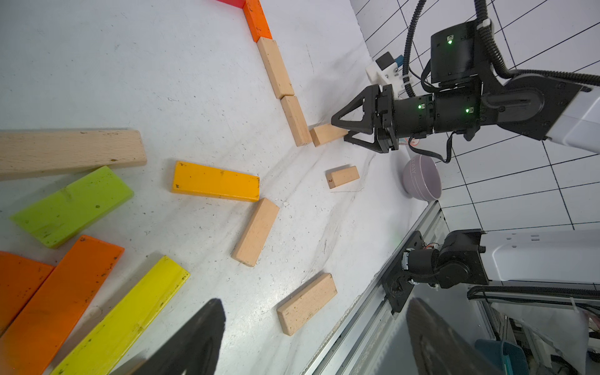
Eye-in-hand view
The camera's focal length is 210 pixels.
**What's the horizontal offset of the natural wood block at 294,313 from the tool tip in this view in inches?**
left 0.7

**Which direction and how far sideways to align the fingertips with the yellow block at 105,345 in inches?**
left 5.9

**gripper pushed 10 inches where it points... still short of the natural wood block at 294,313? Answer yes or no.**
No

**in gripper frame, up/down to the natural wood block at 294,313 in inches?**
down 6.0

**Is the gripper going to be short of the yellow block at 105,345 even after moving 0.6 inches in the direction it points? Answer yes or no.**
Yes

